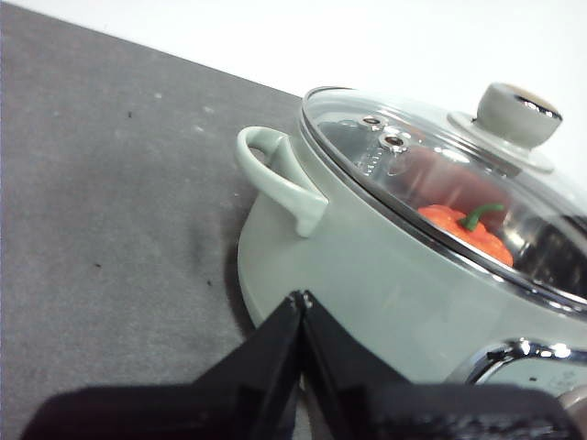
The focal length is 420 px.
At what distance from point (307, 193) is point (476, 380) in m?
0.113

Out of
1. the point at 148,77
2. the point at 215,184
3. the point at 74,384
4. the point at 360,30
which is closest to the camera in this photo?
the point at 74,384

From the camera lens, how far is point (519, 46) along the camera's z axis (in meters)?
0.843

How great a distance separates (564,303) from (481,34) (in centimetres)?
78.4

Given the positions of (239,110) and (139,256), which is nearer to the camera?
(139,256)

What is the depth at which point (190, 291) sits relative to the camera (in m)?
0.287

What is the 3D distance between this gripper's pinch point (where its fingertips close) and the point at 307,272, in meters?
0.084

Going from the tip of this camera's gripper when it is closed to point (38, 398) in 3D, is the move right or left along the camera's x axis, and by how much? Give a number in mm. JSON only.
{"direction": "left", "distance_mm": 124}

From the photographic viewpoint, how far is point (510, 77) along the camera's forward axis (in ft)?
2.914

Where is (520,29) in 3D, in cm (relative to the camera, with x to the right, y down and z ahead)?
(43.0, -37.4, 81.8)

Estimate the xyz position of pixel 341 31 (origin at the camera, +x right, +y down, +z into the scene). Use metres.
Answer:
(0.073, -0.337, 0.745)

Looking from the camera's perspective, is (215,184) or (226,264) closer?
(226,264)

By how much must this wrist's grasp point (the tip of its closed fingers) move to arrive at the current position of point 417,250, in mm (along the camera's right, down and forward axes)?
(50, -14, 46)

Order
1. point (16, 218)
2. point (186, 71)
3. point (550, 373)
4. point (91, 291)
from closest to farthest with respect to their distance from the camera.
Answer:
point (550, 373), point (91, 291), point (16, 218), point (186, 71)

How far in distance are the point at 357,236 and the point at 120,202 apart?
0.223m

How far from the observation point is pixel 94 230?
0.298 meters

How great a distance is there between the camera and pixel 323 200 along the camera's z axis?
0.661 feet

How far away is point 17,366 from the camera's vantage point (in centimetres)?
20.5

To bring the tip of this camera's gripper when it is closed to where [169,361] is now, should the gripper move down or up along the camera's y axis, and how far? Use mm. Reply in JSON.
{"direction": "down", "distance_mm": 54}

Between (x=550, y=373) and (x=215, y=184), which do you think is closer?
(x=550, y=373)

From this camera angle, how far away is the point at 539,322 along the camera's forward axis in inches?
6.88

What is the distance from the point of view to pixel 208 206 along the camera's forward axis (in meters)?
0.379

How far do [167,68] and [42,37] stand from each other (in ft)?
0.535

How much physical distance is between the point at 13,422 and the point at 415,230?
0.197 metres

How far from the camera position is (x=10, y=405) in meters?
0.189

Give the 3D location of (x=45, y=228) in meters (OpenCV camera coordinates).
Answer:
(-0.172, 0.005, 0.282)

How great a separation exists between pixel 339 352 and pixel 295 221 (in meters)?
0.129
